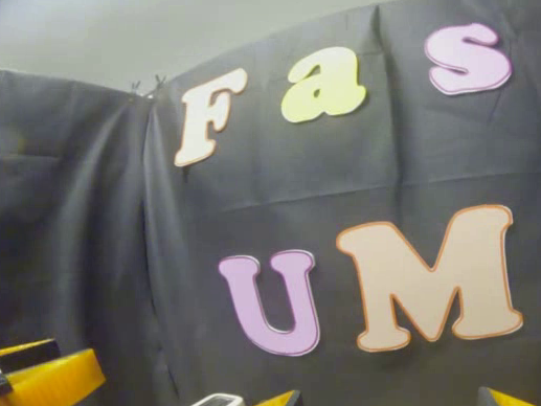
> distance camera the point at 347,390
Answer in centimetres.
~69.2 centimetres
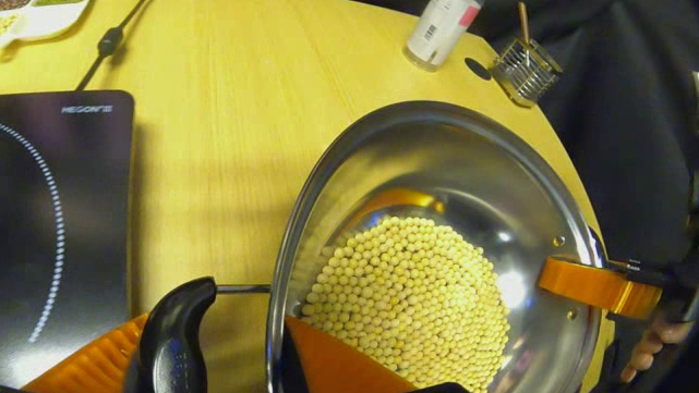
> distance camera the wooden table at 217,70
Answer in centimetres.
~29.3 centimetres
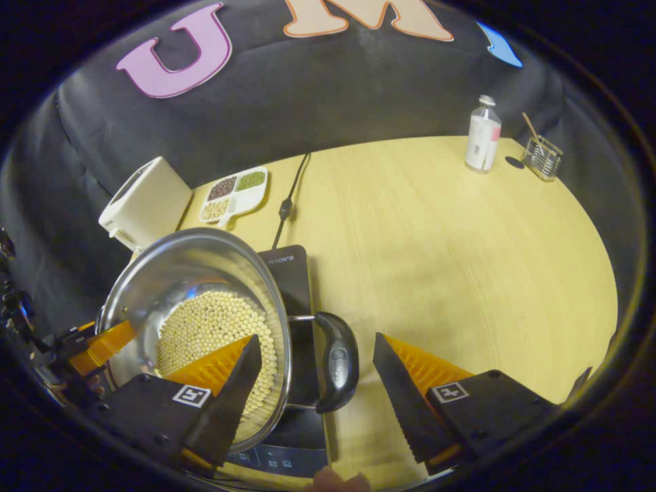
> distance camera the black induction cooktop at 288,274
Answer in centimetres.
~24.9 centimetres
